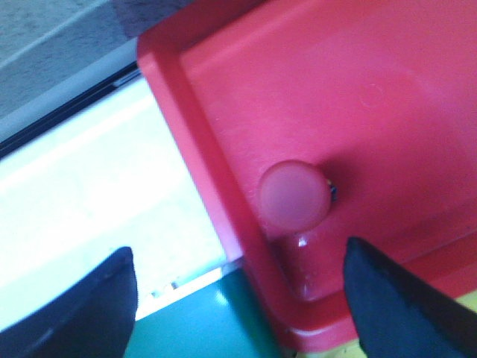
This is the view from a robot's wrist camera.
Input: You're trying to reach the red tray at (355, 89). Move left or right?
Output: right
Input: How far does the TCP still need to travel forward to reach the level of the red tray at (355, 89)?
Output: 16.7 cm
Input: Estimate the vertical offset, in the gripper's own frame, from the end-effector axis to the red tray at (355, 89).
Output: up: 3.3 cm
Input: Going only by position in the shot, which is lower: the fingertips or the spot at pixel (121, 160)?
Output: the fingertips
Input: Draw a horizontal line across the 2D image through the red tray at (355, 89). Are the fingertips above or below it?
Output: below
